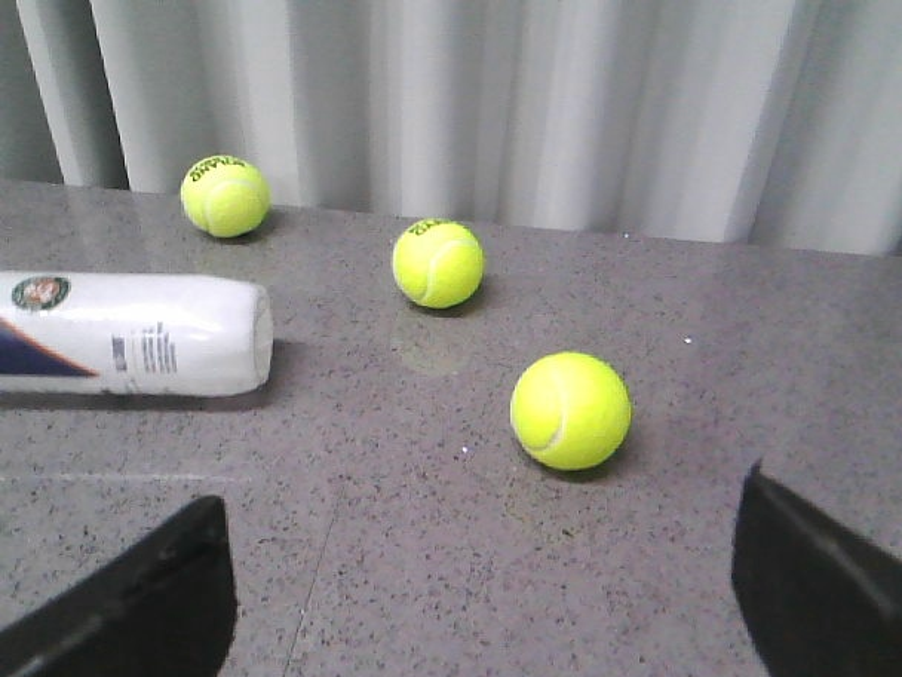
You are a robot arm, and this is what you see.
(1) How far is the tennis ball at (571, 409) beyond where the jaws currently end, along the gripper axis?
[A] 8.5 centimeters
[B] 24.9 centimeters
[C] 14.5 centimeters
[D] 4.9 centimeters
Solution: B
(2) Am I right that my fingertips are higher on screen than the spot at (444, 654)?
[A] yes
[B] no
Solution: A
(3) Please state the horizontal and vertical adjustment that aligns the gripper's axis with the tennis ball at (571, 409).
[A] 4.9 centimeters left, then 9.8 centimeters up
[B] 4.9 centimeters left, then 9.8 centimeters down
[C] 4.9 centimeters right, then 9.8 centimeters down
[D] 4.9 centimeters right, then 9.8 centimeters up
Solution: C
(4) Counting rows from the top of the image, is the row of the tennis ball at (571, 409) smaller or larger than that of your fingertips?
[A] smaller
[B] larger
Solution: A
